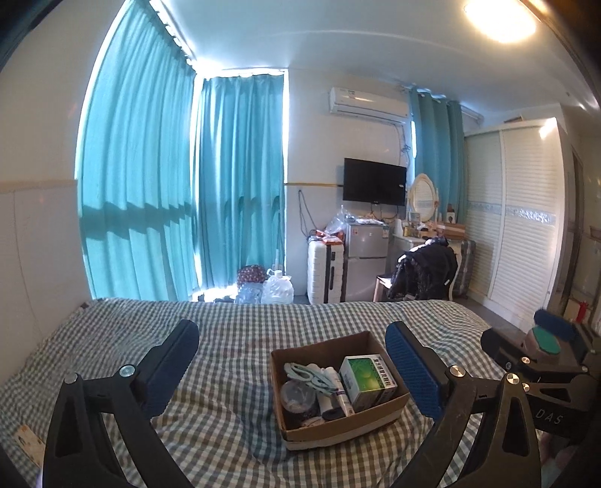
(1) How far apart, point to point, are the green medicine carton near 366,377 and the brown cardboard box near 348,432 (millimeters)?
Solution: 104 mm
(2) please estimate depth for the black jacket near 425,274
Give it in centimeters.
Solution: 131.0 cm
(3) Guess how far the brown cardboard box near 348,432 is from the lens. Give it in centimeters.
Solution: 29.0 cm
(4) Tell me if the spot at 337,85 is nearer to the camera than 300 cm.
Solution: yes
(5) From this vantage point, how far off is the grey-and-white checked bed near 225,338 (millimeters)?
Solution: 605 mm
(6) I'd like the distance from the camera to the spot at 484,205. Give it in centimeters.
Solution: 201.7 cm
